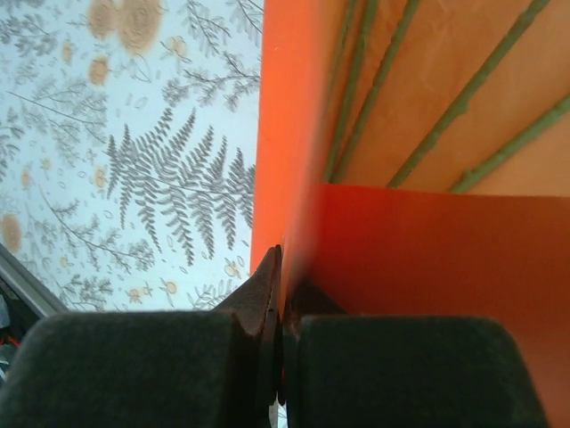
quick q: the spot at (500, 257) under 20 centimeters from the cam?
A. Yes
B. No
A
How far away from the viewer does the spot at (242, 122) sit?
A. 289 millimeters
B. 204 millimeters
B
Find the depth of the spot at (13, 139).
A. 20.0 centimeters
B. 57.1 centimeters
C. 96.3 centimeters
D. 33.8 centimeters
D
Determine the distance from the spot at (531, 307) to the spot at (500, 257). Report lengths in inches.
0.9 inches
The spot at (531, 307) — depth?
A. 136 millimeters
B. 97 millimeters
A
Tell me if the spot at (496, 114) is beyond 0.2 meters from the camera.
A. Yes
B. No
B
